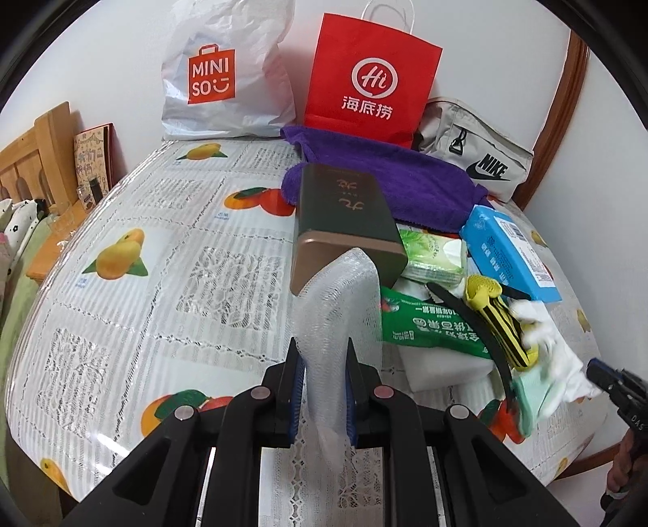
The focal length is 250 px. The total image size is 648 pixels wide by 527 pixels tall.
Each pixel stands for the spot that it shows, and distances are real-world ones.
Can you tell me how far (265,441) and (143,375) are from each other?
12.9 cm

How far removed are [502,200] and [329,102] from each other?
1.623 ft

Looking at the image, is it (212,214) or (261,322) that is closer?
(261,322)

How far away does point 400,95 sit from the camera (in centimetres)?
35.8

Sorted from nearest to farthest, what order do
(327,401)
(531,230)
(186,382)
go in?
1. (327,401)
2. (186,382)
3. (531,230)

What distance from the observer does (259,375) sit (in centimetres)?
15.3

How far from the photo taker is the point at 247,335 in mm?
169

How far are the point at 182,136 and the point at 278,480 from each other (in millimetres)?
516

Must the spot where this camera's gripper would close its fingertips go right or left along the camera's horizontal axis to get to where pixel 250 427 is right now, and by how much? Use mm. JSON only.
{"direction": "left", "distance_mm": 19}

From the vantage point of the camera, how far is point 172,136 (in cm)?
35.7

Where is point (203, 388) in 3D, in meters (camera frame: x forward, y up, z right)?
(0.138, -0.069, -0.075)

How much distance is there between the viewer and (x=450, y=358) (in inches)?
5.96

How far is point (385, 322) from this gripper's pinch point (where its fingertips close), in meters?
0.05

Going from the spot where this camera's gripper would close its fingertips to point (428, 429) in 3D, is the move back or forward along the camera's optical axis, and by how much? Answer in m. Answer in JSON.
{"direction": "back", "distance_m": 0.070}

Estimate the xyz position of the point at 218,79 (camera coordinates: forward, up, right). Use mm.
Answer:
(268, 315, -158)

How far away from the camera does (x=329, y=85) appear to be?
355 millimetres

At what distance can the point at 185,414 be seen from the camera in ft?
0.20

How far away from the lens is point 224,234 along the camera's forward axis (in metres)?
0.23

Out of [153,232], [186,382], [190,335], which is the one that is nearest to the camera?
[186,382]

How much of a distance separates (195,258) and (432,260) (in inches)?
8.58

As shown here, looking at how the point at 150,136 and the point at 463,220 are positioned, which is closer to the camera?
the point at 463,220

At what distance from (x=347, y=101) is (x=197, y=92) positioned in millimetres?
271

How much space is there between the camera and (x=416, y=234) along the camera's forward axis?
0.800 feet

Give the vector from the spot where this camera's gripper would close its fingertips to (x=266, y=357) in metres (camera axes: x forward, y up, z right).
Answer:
(0.032, -0.017, -0.037)

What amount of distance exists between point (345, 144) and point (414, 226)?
8.33 inches

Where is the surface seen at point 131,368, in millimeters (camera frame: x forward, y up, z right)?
(132, -62, -135)

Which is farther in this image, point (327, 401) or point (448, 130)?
point (448, 130)
